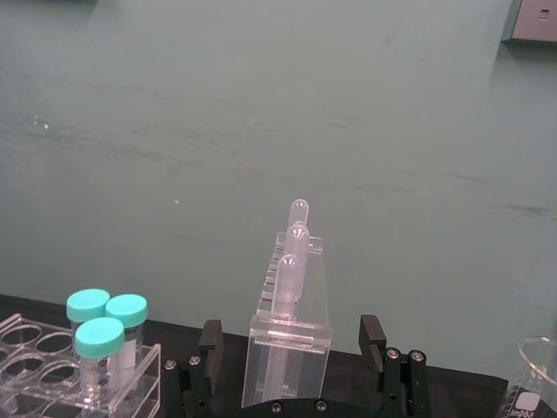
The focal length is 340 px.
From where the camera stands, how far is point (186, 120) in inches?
29.62

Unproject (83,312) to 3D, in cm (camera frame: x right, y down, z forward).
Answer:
(-16.2, 8.6, 28.4)

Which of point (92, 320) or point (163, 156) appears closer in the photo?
point (92, 320)

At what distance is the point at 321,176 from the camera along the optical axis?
0.755 metres

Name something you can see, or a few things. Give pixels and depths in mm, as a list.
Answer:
- stand [291, 287]: 198 mm

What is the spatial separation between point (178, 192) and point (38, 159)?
1.144 feet

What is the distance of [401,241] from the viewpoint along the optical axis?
78.1cm

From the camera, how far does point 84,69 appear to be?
29.31 inches

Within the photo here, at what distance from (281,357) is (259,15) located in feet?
2.209

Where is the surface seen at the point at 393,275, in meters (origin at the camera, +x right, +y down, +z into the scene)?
(0.277, 0.156, 0.811)

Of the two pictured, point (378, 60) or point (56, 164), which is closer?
point (378, 60)

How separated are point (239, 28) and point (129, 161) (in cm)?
38.4

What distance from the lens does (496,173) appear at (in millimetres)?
711

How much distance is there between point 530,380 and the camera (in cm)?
33.1

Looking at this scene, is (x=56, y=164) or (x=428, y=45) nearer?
(x=428, y=45)

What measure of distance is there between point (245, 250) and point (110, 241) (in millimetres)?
344

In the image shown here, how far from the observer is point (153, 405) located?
0.342m

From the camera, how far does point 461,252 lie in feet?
2.529
